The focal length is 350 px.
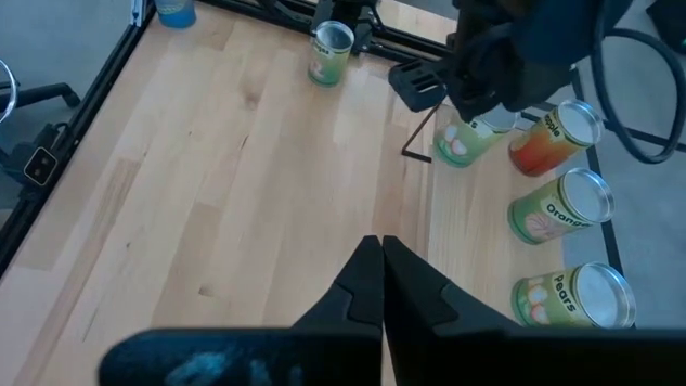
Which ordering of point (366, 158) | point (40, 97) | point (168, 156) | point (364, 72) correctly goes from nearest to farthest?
point (168, 156) < point (366, 158) < point (364, 72) < point (40, 97)

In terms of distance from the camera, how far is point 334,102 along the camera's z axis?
675 millimetres

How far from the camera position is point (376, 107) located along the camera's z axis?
0.695m

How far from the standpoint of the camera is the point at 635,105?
235.7 cm

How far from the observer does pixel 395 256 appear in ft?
0.281

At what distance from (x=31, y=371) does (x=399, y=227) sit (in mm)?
528

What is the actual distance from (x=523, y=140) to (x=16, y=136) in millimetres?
1720

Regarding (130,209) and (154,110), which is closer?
(130,209)

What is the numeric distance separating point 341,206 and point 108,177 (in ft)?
1.183

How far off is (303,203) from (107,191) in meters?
0.292

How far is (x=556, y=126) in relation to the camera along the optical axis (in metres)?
0.448

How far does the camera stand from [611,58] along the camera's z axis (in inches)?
98.95

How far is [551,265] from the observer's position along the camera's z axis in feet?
1.541

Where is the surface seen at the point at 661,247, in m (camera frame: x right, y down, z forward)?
(1.720, 0.296, 1.895)

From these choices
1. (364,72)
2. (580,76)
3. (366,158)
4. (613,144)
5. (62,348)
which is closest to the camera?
(62,348)

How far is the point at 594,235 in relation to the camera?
1.786 meters

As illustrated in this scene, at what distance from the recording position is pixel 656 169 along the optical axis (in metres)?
2.152

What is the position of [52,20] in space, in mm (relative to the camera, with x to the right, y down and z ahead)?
(-1307, -777, 1543)

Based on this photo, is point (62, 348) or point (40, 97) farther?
point (40, 97)

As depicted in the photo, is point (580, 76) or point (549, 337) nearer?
point (549, 337)

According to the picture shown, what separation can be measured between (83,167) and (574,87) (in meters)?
2.671

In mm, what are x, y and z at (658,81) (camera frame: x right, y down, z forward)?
(2284, -803, 2540)

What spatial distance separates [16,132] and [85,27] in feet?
1.915
